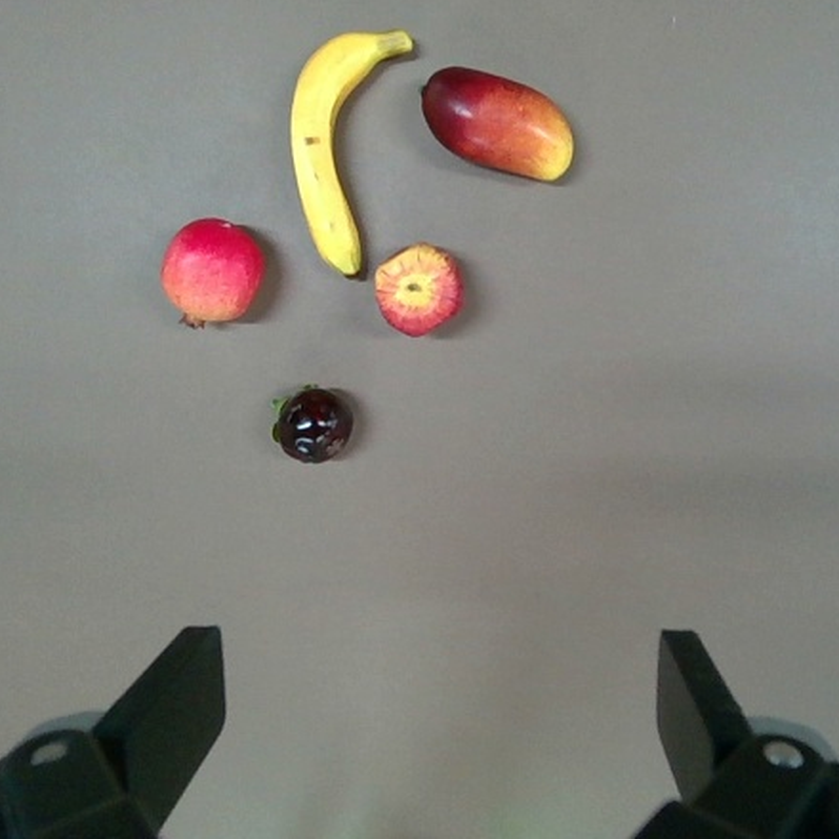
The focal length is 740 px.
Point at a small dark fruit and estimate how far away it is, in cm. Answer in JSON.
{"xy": [313, 428], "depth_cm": 58.3}
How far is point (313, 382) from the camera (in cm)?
62.7
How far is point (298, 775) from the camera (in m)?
0.684
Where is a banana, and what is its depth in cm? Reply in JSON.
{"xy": [334, 71], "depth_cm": 55.8}
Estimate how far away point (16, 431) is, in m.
0.640
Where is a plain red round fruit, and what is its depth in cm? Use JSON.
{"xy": [216, 258], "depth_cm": 55.4}
